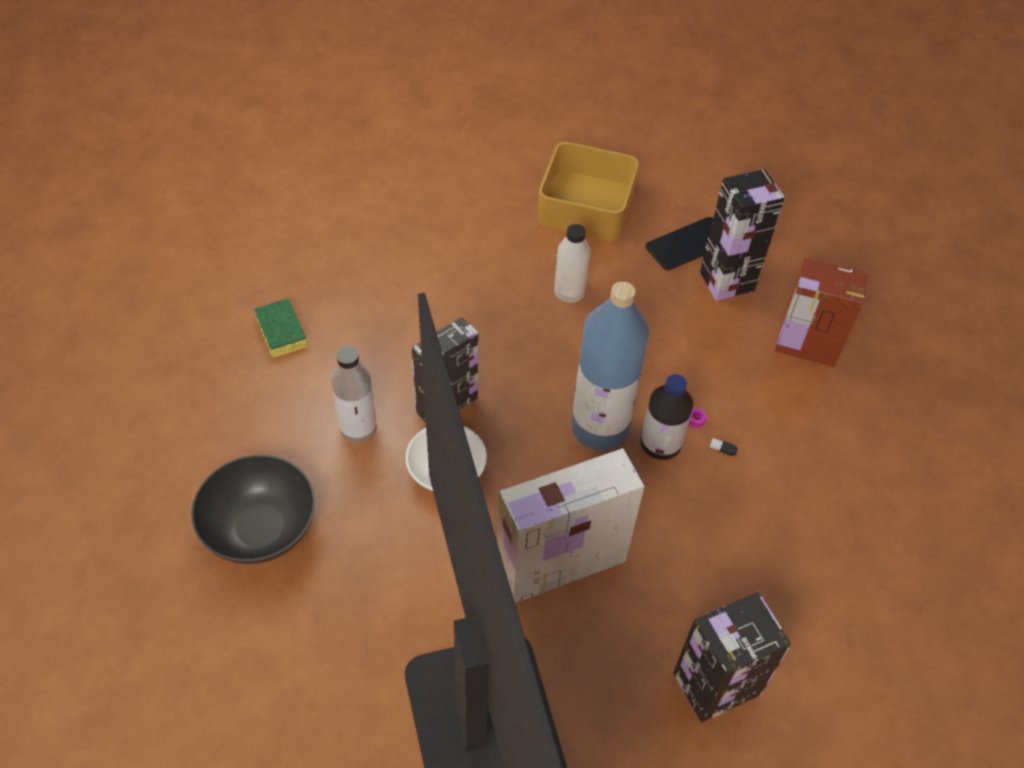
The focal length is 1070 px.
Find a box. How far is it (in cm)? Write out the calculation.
Location: (741, 233)
Edge pixels: (711, 227), (770, 242)
Span in the image = sqrt((770 - 711)**2 + (242 - 227)**2) = 61 px
Actual span ~ 9.5 cm
Depth = focal length * actual span / span in the image = 1070 * 9.5 / 61 = 166.6 cm
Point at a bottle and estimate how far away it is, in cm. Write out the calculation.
Location: (609, 370)
Edge pixels: (579, 361), (641, 370)
Span in the image = sqrt((641 - 579)**2 + (370 - 361)**2) = 63 px
Actual span ~ 8.6 cm
Depth = focal length * actual span / span in the image = 1070 * 8.6 / 63 = 146.1 cm
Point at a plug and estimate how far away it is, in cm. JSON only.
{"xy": [724, 447], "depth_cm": 159.9}
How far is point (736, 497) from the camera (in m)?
1.564
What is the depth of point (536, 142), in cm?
200.7
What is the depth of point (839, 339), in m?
1.659
